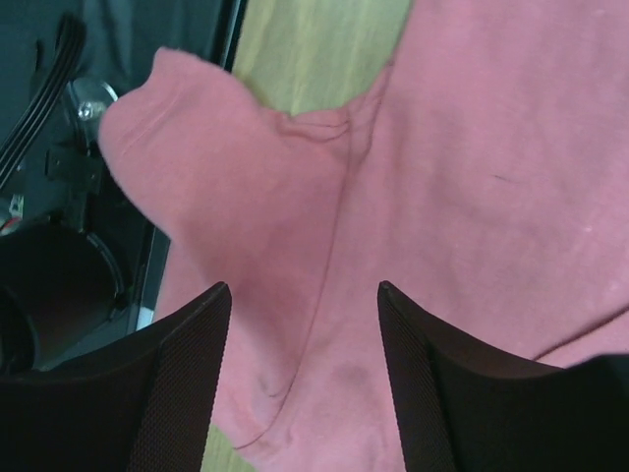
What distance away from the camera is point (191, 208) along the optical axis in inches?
6.69

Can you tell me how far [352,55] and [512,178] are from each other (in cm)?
8.4

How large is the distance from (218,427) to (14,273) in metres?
0.146

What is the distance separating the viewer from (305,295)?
196 millimetres

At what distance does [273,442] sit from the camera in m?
0.232

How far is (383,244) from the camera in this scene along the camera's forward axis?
180 mm

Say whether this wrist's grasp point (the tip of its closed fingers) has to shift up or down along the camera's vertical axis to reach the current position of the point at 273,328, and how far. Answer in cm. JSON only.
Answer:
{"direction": "down", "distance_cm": 2.7}

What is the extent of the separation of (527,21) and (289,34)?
9.2 cm

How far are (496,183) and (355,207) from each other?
2.40 inches

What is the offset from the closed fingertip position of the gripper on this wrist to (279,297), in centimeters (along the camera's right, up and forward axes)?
(-1.3, -1.0, 4.7)

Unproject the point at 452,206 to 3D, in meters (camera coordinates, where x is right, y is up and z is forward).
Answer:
(0.059, 0.014, 0.168)

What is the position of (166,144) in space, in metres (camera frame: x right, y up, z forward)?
(-0.066, 0.041, 0.168)

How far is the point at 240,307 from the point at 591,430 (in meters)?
0.170

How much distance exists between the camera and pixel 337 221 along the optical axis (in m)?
0.181

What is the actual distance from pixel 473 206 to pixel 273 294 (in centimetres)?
10.3

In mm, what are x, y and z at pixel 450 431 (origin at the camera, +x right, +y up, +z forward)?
(23, -33, 66)

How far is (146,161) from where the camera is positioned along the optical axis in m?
0.171

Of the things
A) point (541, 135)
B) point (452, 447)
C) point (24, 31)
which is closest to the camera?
point (452, 447)

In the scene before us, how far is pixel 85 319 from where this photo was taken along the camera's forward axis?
0.185 metres

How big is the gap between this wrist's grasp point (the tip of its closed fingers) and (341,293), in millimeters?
46

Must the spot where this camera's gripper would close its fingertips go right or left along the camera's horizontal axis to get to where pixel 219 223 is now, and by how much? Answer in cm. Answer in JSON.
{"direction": "left", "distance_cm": 3.8}

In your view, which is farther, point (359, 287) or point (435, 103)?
point (359, 287)

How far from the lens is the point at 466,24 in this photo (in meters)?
0.145

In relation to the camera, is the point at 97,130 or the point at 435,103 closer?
the point at 435,103

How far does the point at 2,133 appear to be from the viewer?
196 mm

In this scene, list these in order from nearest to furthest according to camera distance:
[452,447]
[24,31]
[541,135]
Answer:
[452,447] < [541,135] < [24,31]
